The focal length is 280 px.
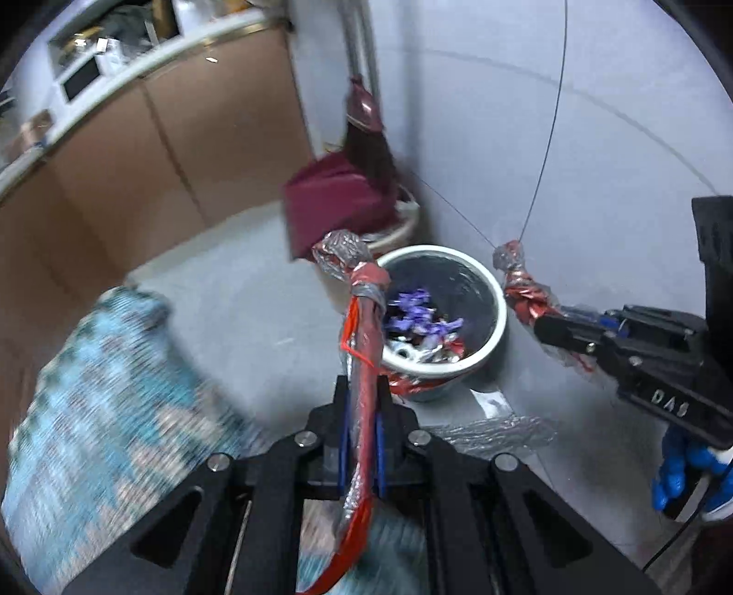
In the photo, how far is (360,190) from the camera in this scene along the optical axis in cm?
59.2

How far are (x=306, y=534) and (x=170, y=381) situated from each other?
5.91 inches

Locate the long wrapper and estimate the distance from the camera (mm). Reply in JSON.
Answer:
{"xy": [364, 322], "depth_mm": 125}

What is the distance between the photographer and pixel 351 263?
152 millimetres

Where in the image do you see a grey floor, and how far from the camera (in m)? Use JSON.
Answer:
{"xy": [256, 299], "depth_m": 0.833}

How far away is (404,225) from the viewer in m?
0.536

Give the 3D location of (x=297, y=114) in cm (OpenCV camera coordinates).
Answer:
(-22.3, -60.9, 77.6)

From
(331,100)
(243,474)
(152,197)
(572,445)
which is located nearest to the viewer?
(243,474)

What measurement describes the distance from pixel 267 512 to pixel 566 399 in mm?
510

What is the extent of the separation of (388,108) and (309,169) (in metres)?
0.246

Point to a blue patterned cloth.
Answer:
[113, 405]

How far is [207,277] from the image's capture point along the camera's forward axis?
2.994ft

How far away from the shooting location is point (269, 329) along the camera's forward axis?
0.761m

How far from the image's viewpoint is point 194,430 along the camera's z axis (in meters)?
0.149

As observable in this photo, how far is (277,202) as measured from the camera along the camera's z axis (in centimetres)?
100.4

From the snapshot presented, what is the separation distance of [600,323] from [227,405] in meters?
0.247

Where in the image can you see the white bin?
[498,294]

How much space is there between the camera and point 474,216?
1.570 ft

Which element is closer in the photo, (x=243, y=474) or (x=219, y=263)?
(x=243, y=474)

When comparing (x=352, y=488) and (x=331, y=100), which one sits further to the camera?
(x=331, y=100)

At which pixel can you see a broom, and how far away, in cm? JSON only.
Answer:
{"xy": [367, 123], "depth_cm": 39.2}

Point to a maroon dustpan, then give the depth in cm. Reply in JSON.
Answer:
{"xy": [334, 202], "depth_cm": 56.5}

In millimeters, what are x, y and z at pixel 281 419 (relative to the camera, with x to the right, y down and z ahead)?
(-200, 286, 606)
